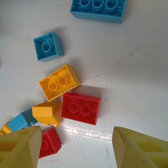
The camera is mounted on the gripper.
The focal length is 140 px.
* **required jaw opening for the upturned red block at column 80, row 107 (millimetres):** 48
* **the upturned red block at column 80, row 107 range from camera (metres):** 0.177
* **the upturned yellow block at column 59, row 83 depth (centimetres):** 18.4
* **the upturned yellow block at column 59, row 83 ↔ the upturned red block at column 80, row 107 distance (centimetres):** 4.3
